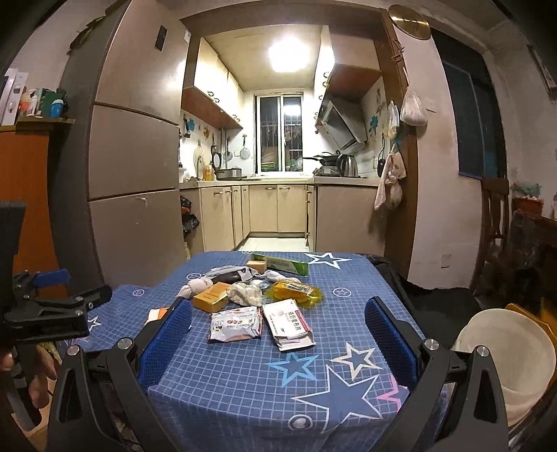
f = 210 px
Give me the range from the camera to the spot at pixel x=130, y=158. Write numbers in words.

Two feet.

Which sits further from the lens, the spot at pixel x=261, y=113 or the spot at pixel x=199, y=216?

The spot at pixel x=261, y=113.

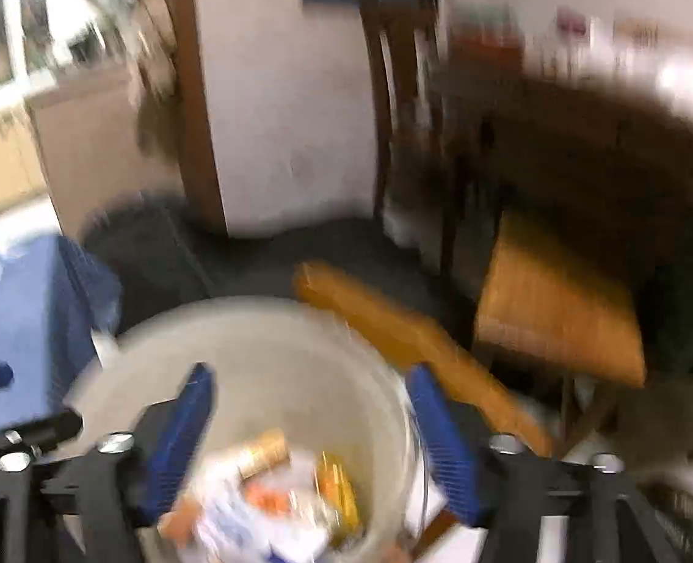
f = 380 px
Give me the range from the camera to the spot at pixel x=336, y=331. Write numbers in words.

One foot.

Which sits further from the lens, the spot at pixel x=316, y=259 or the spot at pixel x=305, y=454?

The spot at pixel x=316, y=259.

